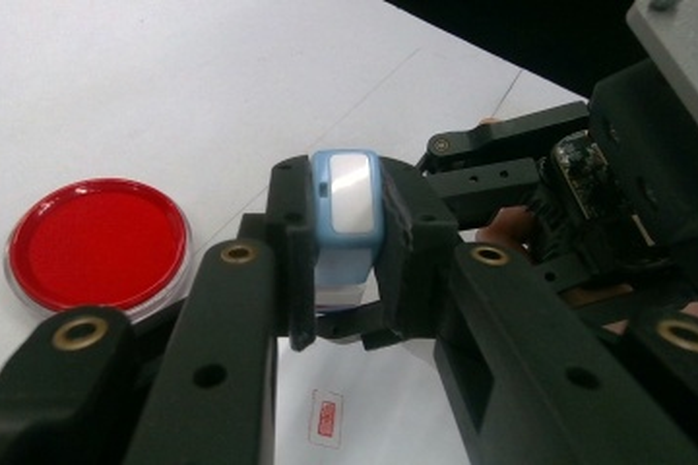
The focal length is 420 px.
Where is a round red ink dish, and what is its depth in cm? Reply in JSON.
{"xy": [99, 239], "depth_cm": 19.7}
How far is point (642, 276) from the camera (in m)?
0.124
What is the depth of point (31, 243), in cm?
18.8
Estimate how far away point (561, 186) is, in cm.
13.8
